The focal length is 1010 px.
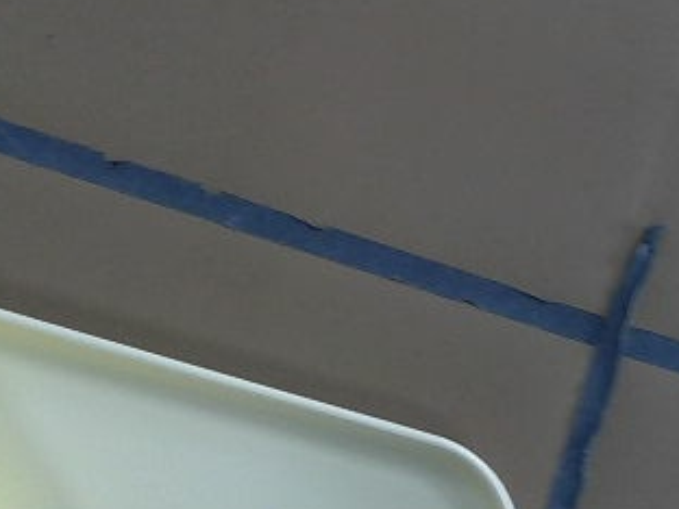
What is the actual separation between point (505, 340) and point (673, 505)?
7.4 cm

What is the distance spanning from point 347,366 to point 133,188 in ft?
0.278

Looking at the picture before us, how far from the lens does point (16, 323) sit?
304 millimetres

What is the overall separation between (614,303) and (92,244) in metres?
0.163

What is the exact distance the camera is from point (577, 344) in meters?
0.314

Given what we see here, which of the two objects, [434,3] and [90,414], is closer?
[90,414]

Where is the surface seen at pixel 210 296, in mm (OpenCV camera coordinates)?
(-39, 13, 312)

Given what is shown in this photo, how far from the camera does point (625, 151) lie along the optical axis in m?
0.322

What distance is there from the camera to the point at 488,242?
317 mm

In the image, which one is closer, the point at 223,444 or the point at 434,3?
the point at 223,444

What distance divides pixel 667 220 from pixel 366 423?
0.117m

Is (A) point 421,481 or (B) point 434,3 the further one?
(B) point 434,3

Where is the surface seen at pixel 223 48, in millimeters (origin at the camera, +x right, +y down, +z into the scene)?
(-36, -64, 322)

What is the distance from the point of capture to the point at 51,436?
30.5 centimetres

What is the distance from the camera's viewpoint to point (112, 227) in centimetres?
31.4

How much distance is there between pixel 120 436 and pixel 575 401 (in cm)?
13.9

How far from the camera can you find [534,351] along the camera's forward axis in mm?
314

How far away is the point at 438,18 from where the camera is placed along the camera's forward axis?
325 mm

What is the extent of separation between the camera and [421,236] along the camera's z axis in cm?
31.7

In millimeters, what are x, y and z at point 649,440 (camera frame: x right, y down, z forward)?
(98, 59, 312)

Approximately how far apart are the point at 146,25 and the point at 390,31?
76mm
